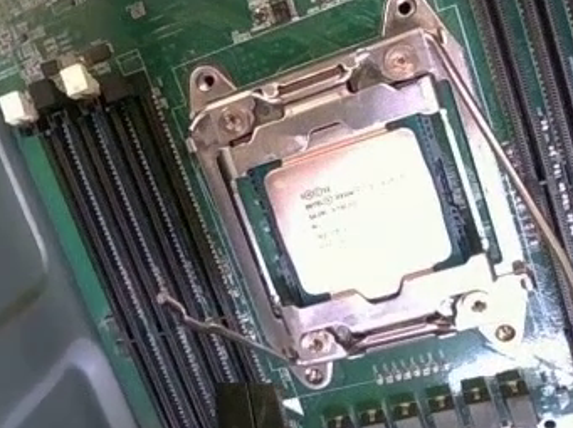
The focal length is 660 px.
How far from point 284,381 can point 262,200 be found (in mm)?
61

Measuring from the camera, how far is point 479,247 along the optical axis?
7.30 inches

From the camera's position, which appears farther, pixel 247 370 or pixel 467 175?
pixel 247 370

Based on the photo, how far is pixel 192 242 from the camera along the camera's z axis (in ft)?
0.647

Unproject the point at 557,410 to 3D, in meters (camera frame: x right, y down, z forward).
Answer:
(0.077, 0.056, 0.202)

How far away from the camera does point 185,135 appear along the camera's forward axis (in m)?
0.189

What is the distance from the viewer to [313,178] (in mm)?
182

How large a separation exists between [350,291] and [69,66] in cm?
10.3

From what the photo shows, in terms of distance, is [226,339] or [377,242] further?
[226,339]

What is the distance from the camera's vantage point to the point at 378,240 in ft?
0.606

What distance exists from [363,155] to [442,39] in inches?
1.37

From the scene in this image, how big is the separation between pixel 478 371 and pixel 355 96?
8.9 centimetres

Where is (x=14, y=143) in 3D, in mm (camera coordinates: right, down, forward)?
(-83, -22, 193)

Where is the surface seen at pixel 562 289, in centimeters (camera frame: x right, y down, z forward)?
(7.4, 2.0, 18.9)

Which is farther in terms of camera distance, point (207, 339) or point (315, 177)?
point (207, 339)

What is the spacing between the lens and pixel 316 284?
0.625 ft

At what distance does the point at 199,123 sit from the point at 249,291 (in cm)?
5.3

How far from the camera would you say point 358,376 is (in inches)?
8.08

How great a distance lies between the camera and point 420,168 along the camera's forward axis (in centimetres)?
17.8

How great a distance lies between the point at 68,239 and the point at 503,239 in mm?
127

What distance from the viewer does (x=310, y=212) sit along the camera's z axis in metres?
0.184
